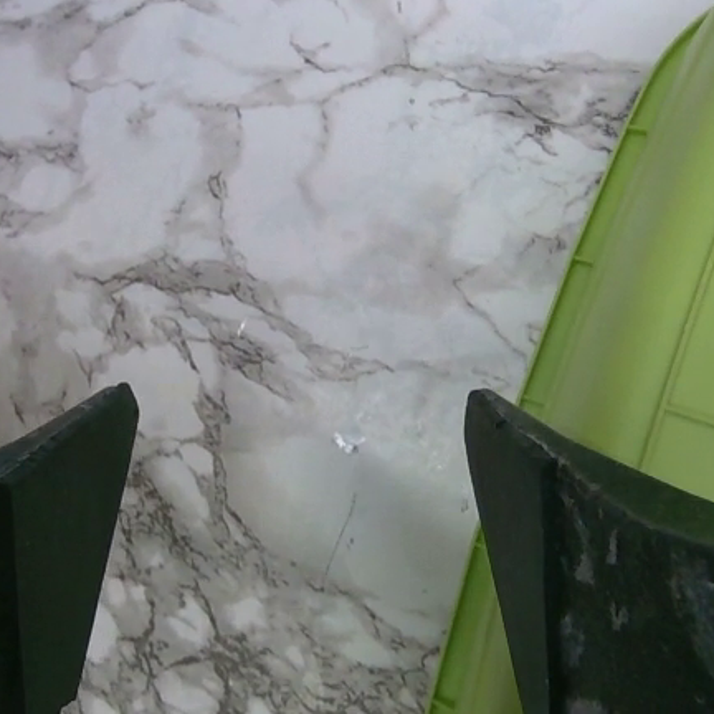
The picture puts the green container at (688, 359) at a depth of 14 centimetres.
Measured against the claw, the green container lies right.
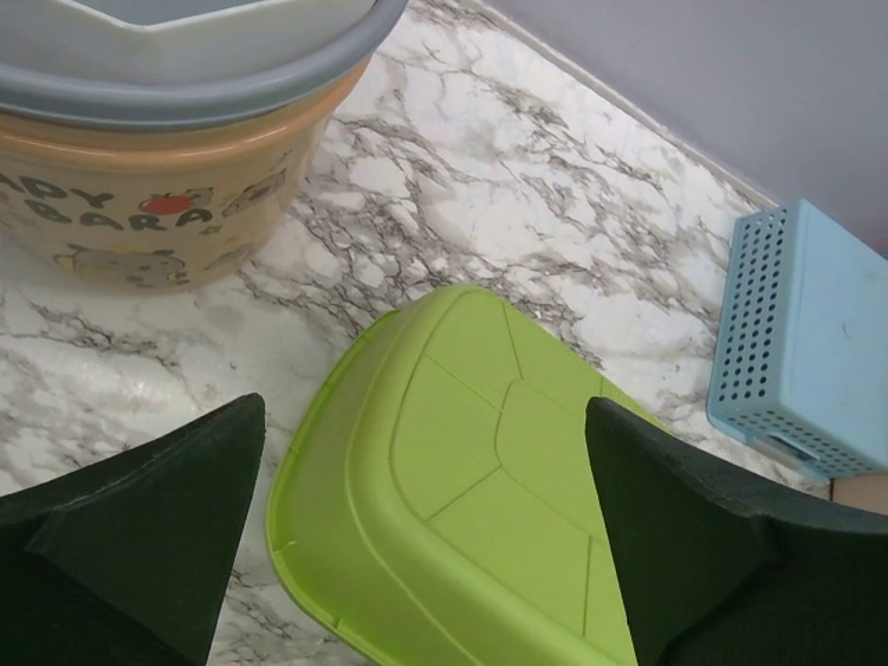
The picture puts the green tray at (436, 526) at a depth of 27 centimetres.
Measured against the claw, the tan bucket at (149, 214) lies left.
